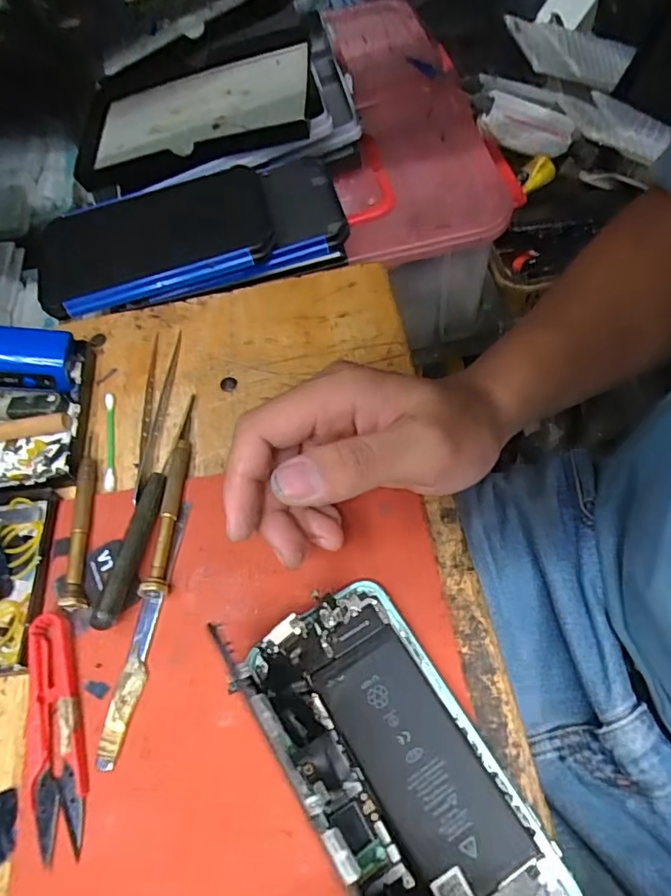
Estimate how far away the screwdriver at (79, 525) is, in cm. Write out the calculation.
Opposite edges: (88, 436), (77, 610)
Actual size parallel to the image plane: about 9.6 cm
Apparent size = sqrt((88 - 77)^2 + (610 - 436)^2) = 174 px
Focal length: about 540 px
Depth = focal length * actual size / apparent size = 540 * 9.6 / 174 = 29.8 cm
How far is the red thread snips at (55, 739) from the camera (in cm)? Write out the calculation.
Opposite edges: (51, 612), (49, 866)
Actual size parallel to the image plane: about 11.6 cm
Apparent size = sqrt((51 - 49)^2 + (866 - 612)^2) = 254 px
Depth = focal length * actual size / apparent size = 540 * 11.6 / 254 = 24.7 cm
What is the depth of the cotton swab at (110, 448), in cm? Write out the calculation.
Opposite edges: (109, 392), (109, 492)
Actual size parallel to the image plane: about 6.1 cm
Apparent size = 492 - 392 = 100 px
Depth = focal length * actual size / apparent size = 540 * 6.1 / 100 = 32.9 cm
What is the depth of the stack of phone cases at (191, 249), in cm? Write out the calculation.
Opposite edges: (38, 279), (341, 204)
Actual size parallel to the image plane: about 23.8 cm
Apparent size = sqrt((341 - 38)^2 + (279 - 204)^2) = 312 px
Depth = focal length * actual size / apparent size = 540 * 23.8 / 312 = 41.2 cm
